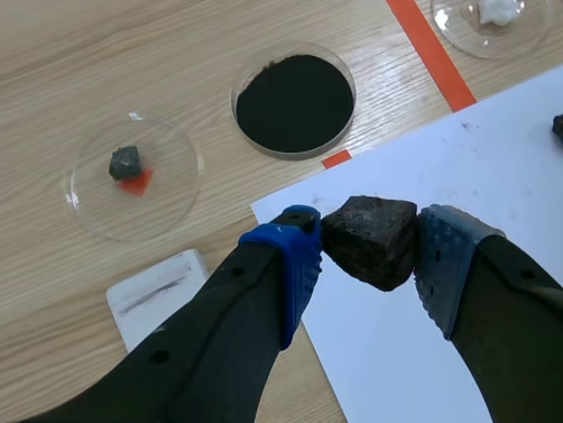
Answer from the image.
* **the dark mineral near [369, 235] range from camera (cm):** 13
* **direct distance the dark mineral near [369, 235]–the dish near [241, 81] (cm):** 23
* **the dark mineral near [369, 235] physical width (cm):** 3
